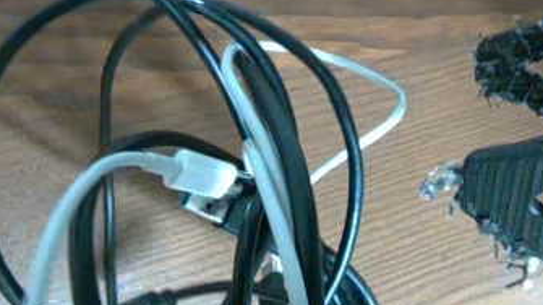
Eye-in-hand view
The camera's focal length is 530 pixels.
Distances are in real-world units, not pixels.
Please give distance of point <371, 106> from point <397, 169>. Just about 4.1 centimetres.
Farther one, point <397, 169> or point <467, 205>? Point <397, 169> is further away.
the depth at point <111, 42>? 26.1 centimetres, roughly.
Range to point <371, 106>? Maybe 31.3 centimetres.
What is the true 3D distance from point <111, 42> to point <467, 205>? Looks like 20.2 centimetres.
